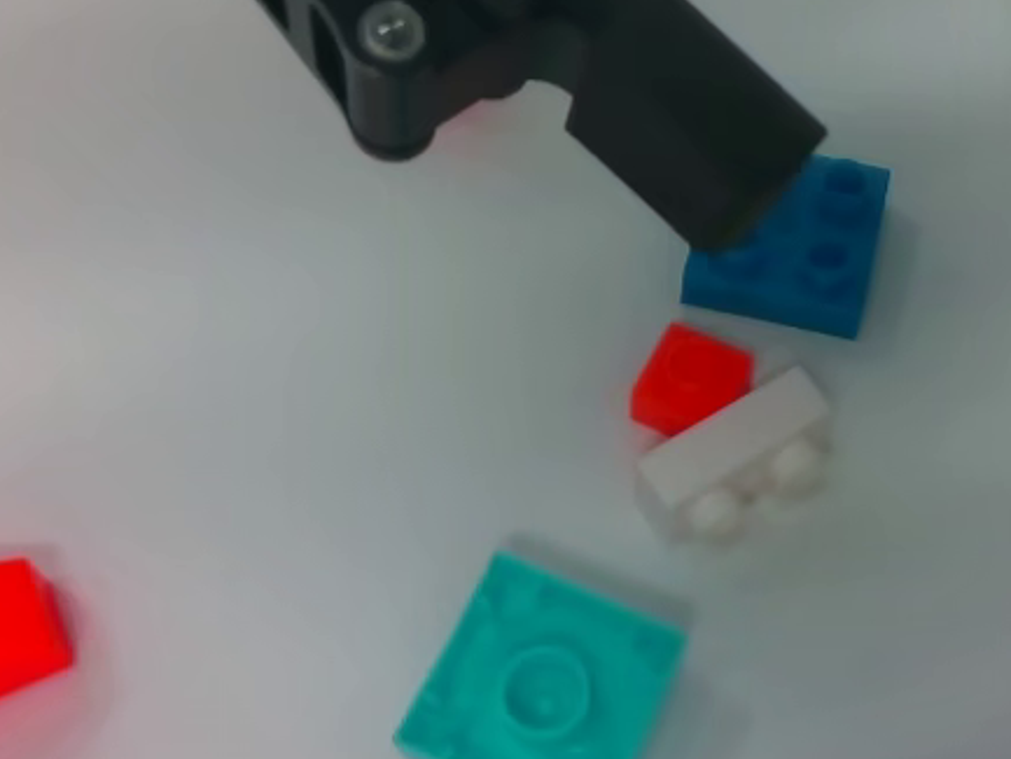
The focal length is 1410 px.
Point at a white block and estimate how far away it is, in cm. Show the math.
Location: (760, 447)
Opposite edges: (650, 520), (830, 412)
Size in the image = √((830 - 650)² + (520 - 412)²) = 210 px
Physical size ≈ 3.3 cm
Depth = focal length · physical size / size in the image = 1410 · 3.3 / 210 = 22.2 cm
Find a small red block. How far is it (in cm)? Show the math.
Location: (696, 374)
Opposite edges: (668, 436), (716, 340)
Size in the image = √((716 - 668)² + (436 - 340)²) = 107 px
Physical size ≈ 1.8 cm
Depth = focal length · physical size / size in the image = 1410 · 1.8 / 107 = 23.7 cm
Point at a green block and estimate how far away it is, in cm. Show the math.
Location: (535, 708)
Opposite edges: (446, 647), (646, 743)
Size in the image = √((646 - 446)² + (743 - 647)²) = 222 px
Physical size ≈ 3.2 cm
Depth = focal length · physical size / size in the image = 1410 · 3.2 / 222 = 20.3 cm
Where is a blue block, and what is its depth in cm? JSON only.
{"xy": [802, 272], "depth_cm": 24.0}
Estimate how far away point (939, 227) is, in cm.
25.7
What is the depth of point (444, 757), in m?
0.198
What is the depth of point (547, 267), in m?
0.252
